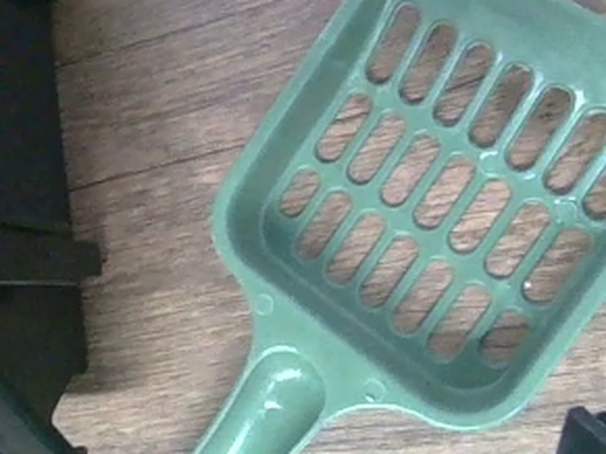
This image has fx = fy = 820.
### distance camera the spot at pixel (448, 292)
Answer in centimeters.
about 21.4 cm

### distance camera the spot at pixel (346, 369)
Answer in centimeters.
about 19.6 cm

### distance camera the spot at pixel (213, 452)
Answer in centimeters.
about 20.5 cm

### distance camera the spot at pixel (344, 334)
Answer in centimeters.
about 20.3 cm

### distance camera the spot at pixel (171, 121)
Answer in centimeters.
about 24.0 cm

